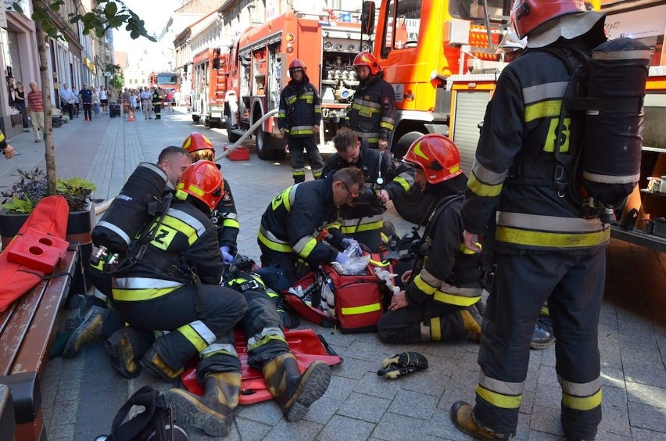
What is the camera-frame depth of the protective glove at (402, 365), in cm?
305.7
